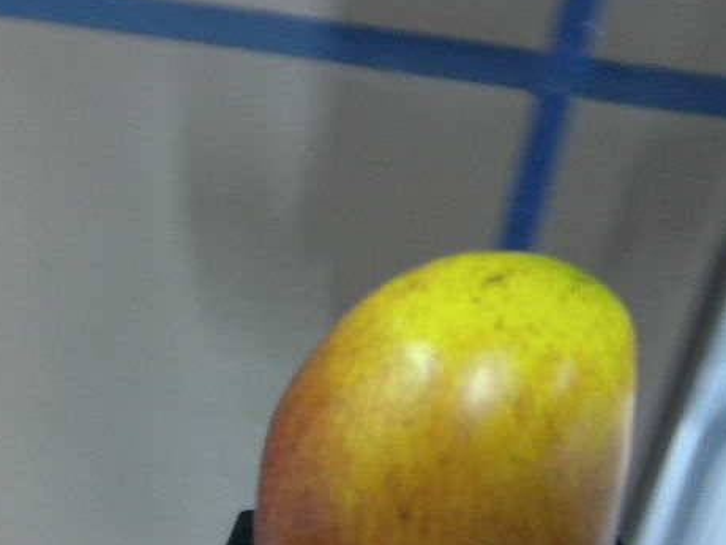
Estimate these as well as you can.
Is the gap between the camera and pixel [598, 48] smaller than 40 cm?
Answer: Yes
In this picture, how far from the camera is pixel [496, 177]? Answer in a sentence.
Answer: Pixel [496, 177] sits 19.7 cm from the camera.
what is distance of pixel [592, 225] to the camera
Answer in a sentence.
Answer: Judging by eye, pixel [592, 225] is 20.0 cm from the camera.
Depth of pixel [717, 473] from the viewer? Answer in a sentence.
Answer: In camera coordinates, pixel [717, 473] has a depth of 20.9 cm.
